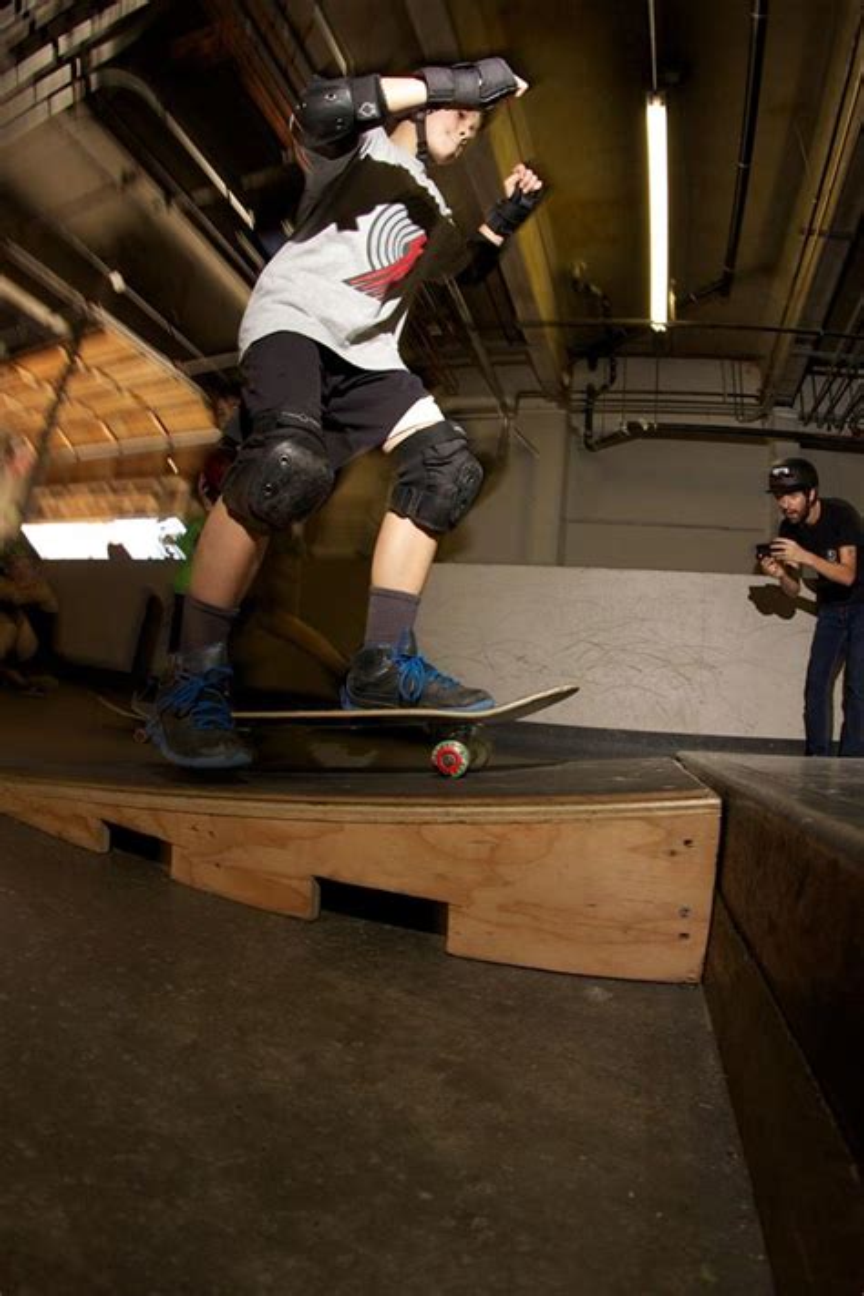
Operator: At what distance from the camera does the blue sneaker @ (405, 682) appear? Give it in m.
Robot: It's 1.417 metres away.
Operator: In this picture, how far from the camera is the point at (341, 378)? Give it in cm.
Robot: Close to 151.1 centimetres.
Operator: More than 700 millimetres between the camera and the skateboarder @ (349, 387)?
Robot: Yes.
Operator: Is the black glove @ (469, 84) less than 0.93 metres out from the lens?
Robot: No.
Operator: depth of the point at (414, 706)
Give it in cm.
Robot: Roughly 142.7 centimetres from the viewpoint.
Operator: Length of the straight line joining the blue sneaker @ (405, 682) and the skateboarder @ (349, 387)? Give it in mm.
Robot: About 564 millimetres, straight-line.
